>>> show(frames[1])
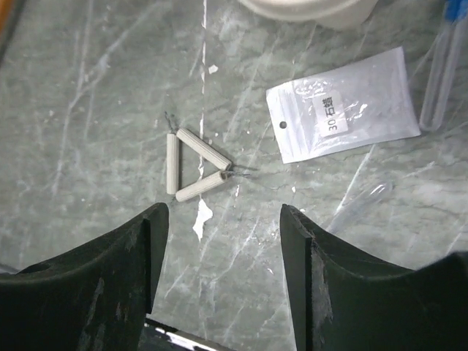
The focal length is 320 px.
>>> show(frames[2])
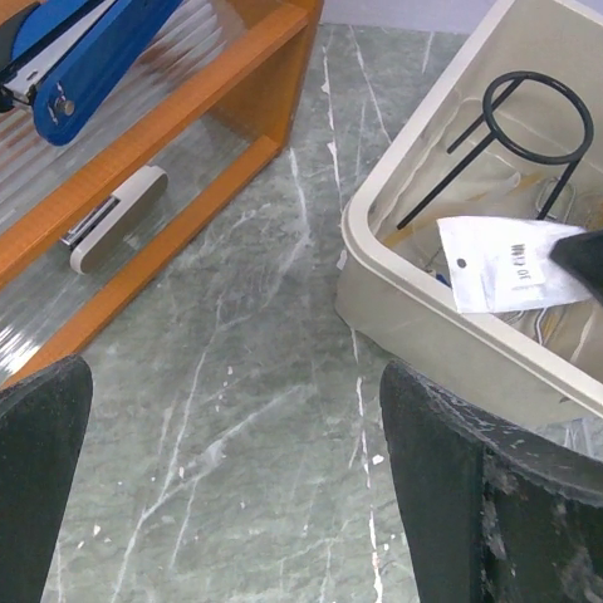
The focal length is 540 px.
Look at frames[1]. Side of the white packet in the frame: right.
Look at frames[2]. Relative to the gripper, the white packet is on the right.
